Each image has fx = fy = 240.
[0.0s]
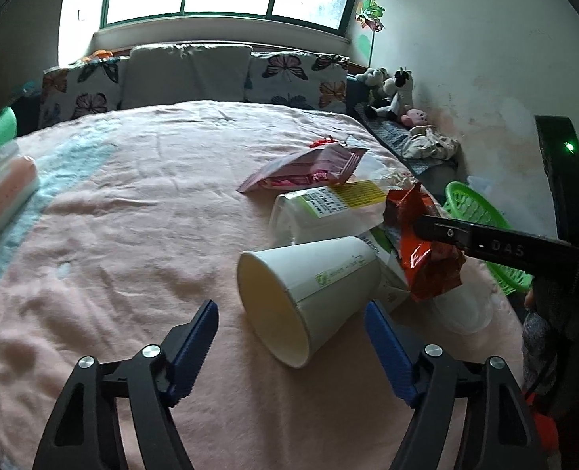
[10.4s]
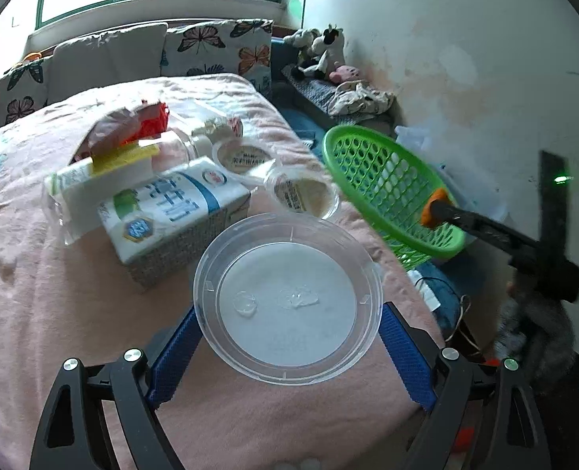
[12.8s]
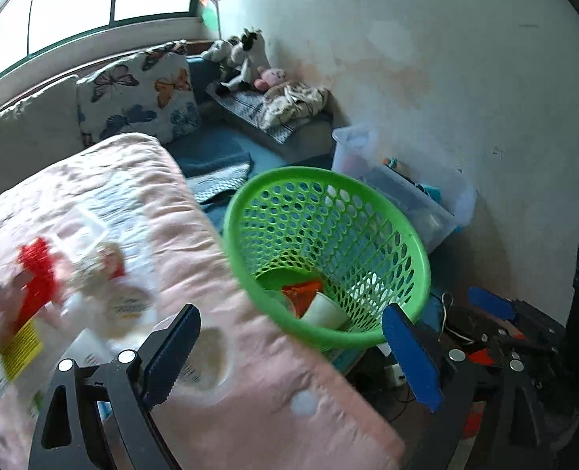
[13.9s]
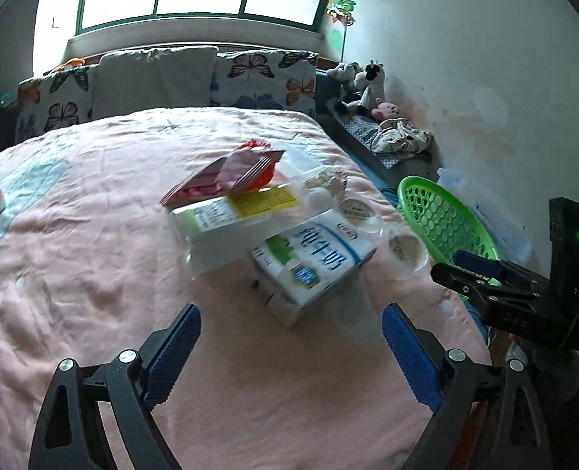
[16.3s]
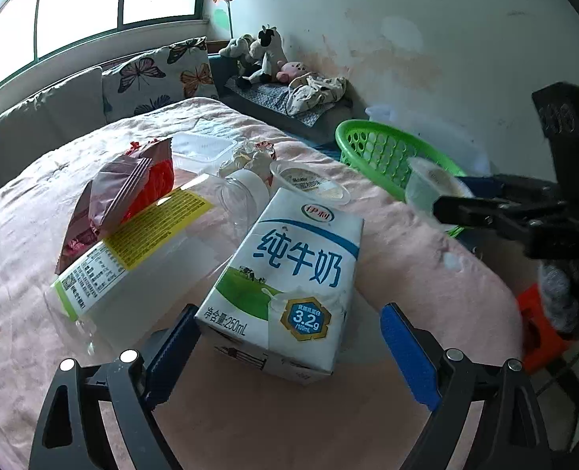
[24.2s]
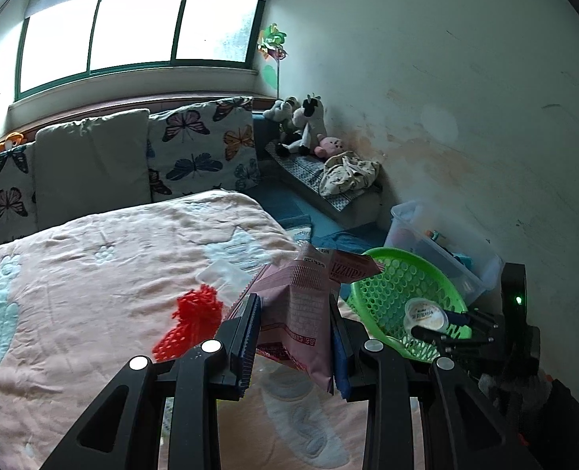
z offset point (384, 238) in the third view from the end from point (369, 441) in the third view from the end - 0.111 m.
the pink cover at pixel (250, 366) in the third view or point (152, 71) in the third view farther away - Point (152, 71) in the third view.
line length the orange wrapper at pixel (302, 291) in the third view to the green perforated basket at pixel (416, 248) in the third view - 0.243 m.
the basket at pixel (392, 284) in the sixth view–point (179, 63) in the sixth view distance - 2.011 m.
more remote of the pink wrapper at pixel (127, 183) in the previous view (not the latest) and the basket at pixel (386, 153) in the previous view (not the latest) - The basket.
